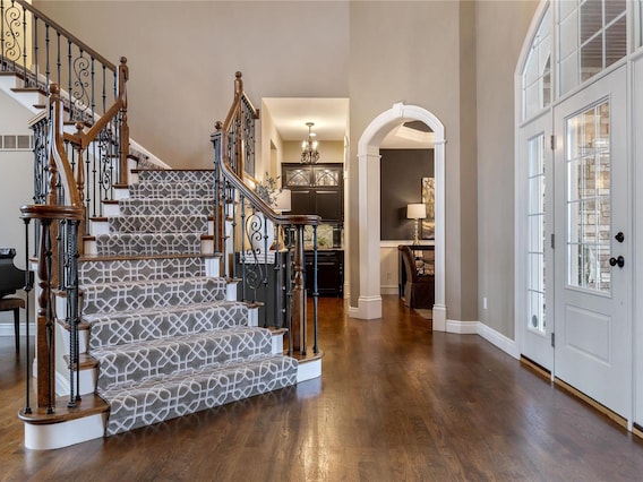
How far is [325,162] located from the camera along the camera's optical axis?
10158 mm

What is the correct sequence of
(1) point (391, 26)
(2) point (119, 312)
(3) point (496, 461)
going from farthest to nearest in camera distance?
(1) point (391, 26), (2) point (119, 312), (3) point (496, 461)

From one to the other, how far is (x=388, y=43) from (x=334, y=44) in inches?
57.4

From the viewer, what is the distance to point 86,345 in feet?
9.81

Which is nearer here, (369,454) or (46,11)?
(369,454)

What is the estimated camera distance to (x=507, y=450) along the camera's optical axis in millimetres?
2369

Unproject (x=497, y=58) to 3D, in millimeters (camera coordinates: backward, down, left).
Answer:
(-4834, -1918, -1847)

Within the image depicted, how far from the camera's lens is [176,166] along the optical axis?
717 cm

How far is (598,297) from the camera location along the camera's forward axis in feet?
9.79

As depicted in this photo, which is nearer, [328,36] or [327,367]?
[327,367]

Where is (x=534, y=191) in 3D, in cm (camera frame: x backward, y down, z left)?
(-406, -43, -188)

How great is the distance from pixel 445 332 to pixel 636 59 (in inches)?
143

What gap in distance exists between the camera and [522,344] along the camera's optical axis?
417 cm

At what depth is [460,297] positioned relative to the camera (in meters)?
5.51

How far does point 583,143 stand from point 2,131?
6.01 m

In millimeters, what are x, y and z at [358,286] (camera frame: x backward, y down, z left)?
(-6593, 649, -524)

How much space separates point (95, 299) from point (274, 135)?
6.11m

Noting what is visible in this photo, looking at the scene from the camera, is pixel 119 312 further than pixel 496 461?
Yes

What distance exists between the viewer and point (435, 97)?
18.7 ft

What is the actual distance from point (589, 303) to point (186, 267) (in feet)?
10.3

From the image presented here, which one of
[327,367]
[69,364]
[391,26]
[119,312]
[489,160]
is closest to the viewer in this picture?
[69,364]

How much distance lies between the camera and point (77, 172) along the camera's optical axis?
14.1 ft

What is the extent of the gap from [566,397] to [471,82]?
376 centimetres
